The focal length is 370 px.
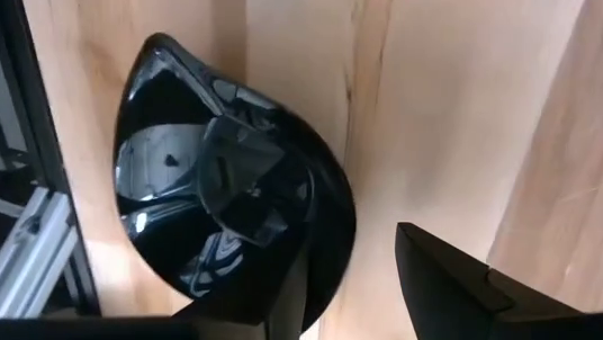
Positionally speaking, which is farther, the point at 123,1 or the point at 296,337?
the point at 123,1

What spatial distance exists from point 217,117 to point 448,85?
0.063 metres

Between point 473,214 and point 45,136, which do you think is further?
point 45,136

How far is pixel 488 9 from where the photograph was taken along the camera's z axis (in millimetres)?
88

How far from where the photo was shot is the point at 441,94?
10.0cm

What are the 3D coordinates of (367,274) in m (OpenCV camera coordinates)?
(0.025, 0.039, 0.134)

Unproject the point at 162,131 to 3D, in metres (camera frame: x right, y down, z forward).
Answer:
(-0.038, -0.011, 0.104)

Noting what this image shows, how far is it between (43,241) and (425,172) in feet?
0.596

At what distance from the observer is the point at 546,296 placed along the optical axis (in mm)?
60

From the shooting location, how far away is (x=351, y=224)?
0.322 feet

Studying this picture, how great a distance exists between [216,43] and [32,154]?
4.70 inches

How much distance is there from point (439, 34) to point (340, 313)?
0.109 meters

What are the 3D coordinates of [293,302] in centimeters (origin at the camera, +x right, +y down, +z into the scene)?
(-0.2, 2.9, 7.9)

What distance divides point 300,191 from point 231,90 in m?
0.032

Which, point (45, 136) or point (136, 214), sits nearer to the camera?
point (136, 214)

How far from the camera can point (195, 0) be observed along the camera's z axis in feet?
0.385

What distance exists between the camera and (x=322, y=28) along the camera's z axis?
106mm

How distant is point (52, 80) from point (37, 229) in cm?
7.5

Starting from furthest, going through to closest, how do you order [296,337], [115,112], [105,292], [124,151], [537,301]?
1. [105,292]
2. [115,112]
3. [124,151]
4. [296,337]
5. [537,301]

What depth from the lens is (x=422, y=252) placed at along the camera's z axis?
0.082m

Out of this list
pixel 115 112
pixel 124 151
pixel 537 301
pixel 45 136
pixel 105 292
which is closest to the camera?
pixel 537 301

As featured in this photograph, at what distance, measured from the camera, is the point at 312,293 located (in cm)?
10.2

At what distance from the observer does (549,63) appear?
0.088 m
